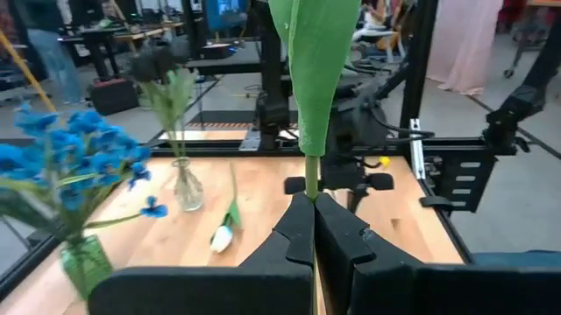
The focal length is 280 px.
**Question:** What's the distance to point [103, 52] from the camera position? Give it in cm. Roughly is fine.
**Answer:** It's 391 cm away.

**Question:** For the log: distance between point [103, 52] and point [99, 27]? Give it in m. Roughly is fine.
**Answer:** 0.33 m

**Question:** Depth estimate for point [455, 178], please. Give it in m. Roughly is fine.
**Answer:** Close to 0.79 m.

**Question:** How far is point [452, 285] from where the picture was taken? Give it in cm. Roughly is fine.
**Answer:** Maybe 3 cm.

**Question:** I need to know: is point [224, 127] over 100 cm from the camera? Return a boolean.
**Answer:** True

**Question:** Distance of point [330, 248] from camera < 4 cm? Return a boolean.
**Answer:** False

